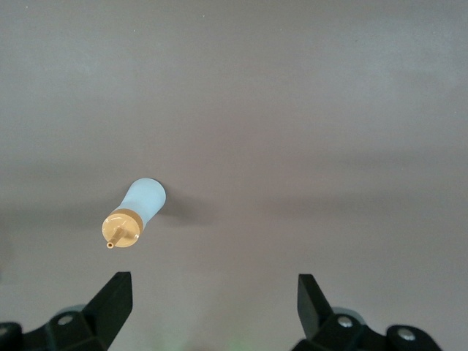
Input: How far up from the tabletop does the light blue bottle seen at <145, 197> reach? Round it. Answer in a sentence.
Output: Its top is 17 cm up.
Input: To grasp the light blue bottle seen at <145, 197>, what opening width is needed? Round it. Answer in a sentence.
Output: My estimate is 5 cm.
